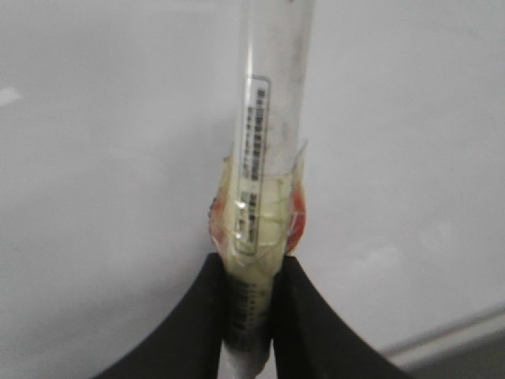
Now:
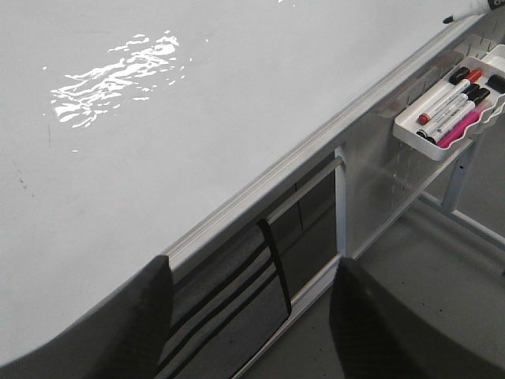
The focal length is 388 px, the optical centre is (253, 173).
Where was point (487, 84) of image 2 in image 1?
out of view
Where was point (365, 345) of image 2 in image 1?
on the gripper
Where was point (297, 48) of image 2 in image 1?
out of view
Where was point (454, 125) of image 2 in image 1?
out of view
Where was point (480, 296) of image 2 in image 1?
out of view
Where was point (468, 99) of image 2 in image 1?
out of view
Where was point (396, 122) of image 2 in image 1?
out of view
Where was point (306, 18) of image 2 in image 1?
out of view
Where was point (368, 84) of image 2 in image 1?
out of view
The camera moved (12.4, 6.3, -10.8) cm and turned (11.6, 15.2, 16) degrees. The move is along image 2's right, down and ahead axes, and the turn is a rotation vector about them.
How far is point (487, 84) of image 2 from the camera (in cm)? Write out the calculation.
Match in image 1: out of view, so can't triangulate
Depth ≈ 60.9 cm
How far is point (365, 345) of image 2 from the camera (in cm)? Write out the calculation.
Match in image 1: it moves with the camera, so can't triangulate
Depth ≈ 8.7 cm
